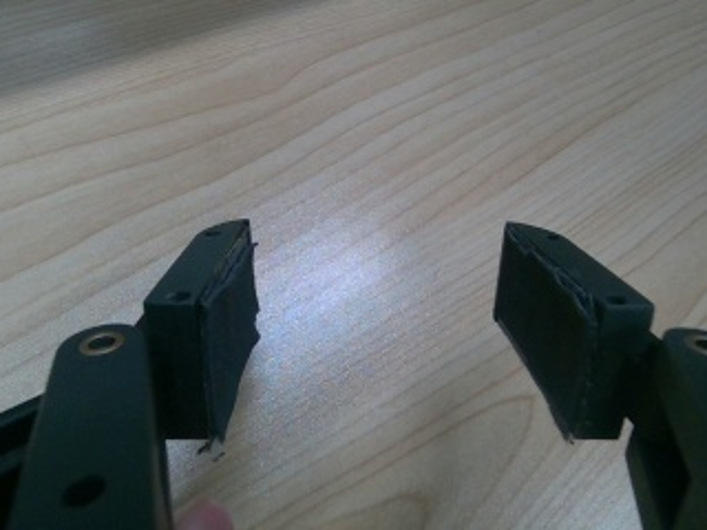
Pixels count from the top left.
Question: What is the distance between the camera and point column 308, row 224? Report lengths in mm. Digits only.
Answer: 138

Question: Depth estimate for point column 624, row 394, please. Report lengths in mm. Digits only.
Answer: 77

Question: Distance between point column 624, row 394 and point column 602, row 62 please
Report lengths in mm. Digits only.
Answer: 177

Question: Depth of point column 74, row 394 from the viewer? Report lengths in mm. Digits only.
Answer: 60

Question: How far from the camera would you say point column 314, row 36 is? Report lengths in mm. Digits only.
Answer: 175

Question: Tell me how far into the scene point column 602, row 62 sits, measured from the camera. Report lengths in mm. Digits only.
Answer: 204

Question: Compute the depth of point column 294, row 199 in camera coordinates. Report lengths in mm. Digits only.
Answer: 141

